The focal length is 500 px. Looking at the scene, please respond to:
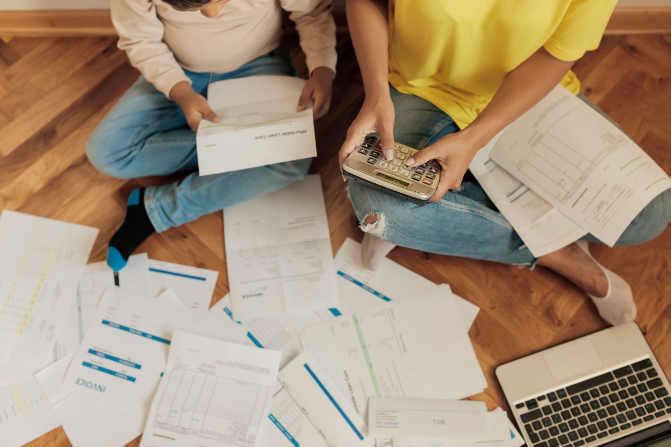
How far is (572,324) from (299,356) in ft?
1.77

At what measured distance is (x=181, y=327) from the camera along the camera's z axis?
972 mm

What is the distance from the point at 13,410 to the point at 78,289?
0.79 feet

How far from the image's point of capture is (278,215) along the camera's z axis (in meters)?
1.07

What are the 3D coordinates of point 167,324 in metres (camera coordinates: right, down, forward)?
(-0.33, 0.20, 0.97)

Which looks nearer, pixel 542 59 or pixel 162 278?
pixel 542 59

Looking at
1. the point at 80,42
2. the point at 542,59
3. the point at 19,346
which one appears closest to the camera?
the point at 542,59

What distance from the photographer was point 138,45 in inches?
37.2

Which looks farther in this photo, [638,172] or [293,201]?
[293,201]

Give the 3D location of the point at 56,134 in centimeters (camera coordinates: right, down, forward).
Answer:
(-65, -21, 116)

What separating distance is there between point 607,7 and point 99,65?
1119 mm

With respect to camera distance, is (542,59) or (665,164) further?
(665,164)

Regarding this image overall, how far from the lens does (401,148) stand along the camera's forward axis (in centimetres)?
79

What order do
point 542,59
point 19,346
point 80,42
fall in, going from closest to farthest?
point 542,59 < point 19,346 < point 80,42

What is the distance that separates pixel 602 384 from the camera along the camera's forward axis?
90 cm

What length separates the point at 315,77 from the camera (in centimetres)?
98

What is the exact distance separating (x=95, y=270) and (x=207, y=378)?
0.34 metres

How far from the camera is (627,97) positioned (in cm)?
119

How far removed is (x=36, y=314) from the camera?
3.23 feet

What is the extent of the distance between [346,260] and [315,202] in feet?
0.48

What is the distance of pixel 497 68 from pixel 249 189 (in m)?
0.51

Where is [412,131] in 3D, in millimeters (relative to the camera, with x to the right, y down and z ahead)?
(139, -164, 893)

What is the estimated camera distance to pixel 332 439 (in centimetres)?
89
